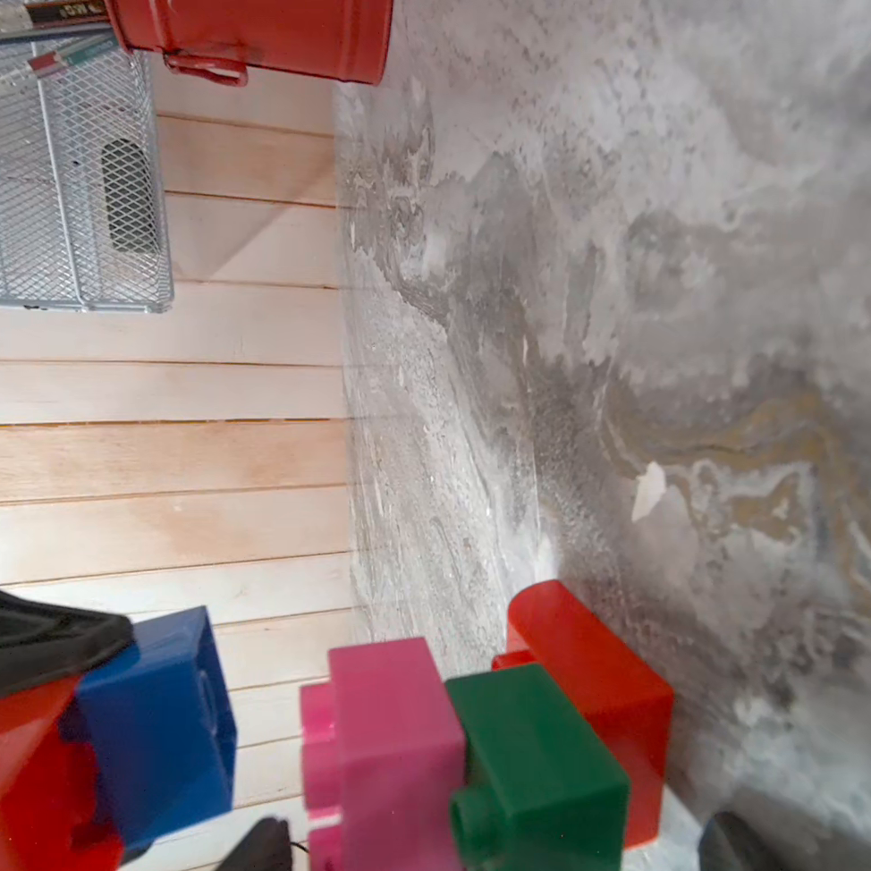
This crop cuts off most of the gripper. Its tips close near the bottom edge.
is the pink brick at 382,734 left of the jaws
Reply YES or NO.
YES
